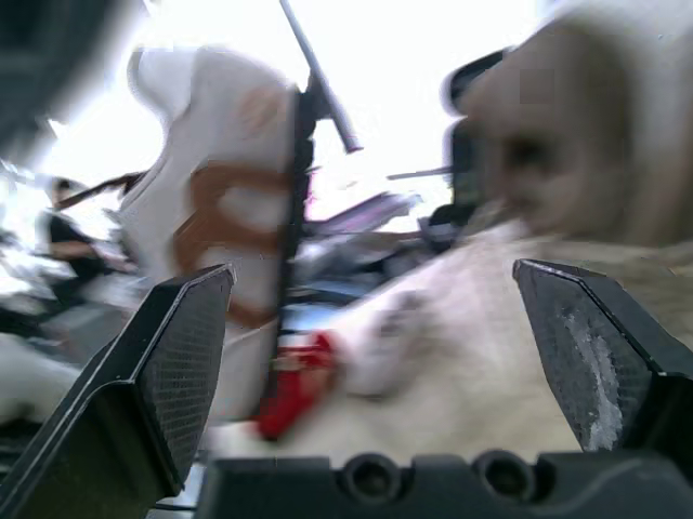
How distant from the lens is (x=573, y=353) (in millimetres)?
78

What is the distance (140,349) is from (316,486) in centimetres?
3.5

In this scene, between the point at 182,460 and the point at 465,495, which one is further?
the point at 182,460

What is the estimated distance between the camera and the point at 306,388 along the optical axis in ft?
1.728

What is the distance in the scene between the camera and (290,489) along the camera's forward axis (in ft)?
0.153

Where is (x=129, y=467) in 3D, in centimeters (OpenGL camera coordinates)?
(-3.3, -3.1, -6.2)

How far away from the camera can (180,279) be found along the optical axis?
3.43 inches

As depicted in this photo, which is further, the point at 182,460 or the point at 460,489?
the point at 182,460

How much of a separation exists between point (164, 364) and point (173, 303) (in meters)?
0.012

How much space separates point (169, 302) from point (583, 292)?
0.245 ft

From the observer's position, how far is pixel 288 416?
50.2 centimetres

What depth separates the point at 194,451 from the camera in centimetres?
7.4

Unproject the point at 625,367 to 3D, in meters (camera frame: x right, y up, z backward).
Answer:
(0.043, -0.017, -0.064)

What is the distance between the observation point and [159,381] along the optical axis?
0.065 meters

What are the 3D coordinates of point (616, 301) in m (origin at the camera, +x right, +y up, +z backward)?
(0.046, -0.007, -0.071)

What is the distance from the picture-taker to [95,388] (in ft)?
0.191

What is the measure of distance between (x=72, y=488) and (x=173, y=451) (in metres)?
0.017

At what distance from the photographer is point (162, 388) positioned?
6.5cm

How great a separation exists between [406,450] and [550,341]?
1.152ft

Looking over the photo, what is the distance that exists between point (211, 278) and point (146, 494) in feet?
0.141
